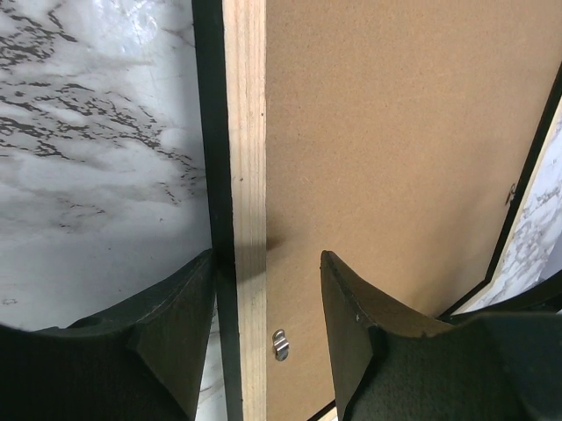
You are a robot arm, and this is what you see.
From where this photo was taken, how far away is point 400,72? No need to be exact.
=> approx. 173 mm
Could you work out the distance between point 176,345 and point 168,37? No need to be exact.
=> approx. 93 mm
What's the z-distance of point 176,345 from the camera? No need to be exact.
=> approx. 93 mm
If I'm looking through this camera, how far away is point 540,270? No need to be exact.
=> approx. 665 mm
